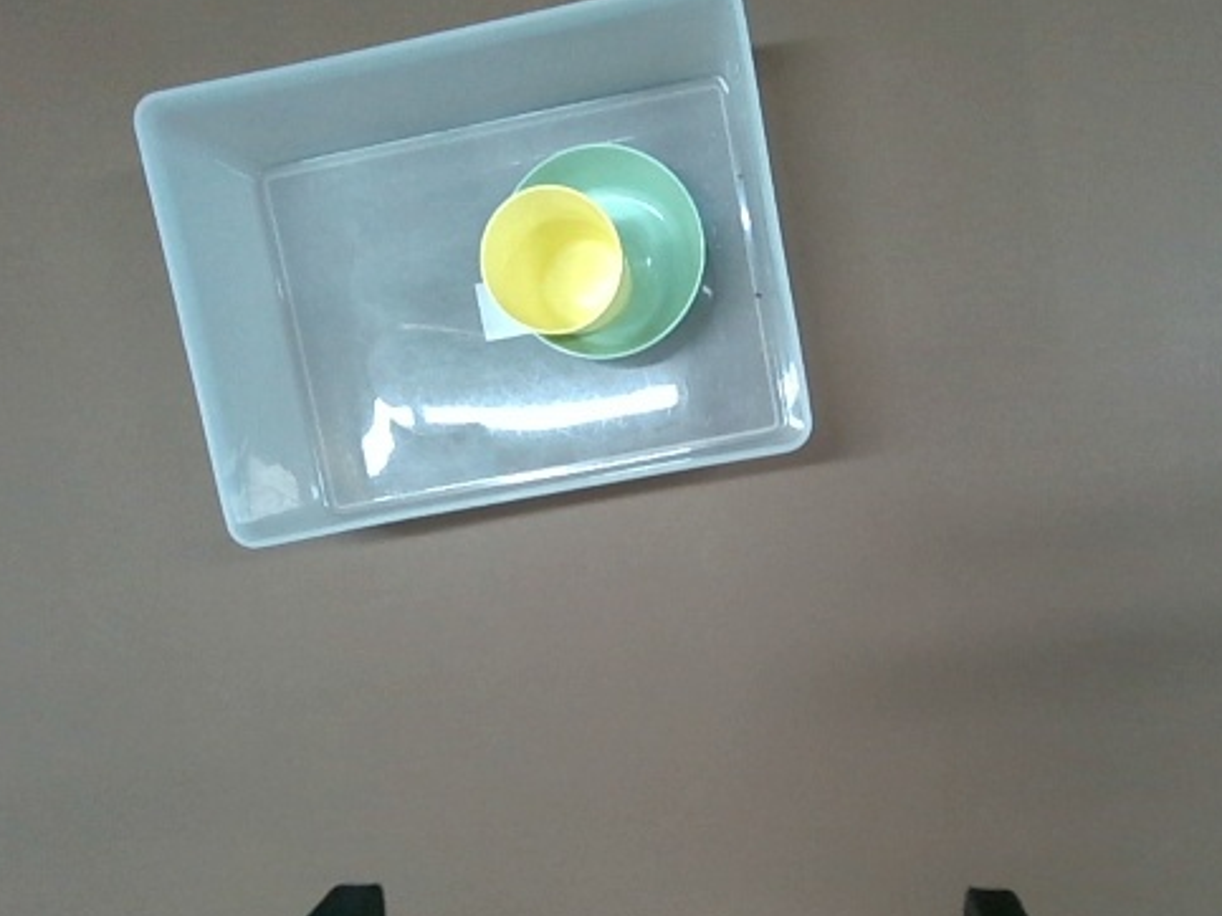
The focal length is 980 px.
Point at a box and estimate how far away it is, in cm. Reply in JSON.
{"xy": [223, 444], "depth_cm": 53.0}
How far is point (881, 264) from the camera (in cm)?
59.3
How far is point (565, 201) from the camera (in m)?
0.52
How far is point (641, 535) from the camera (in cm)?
61.7
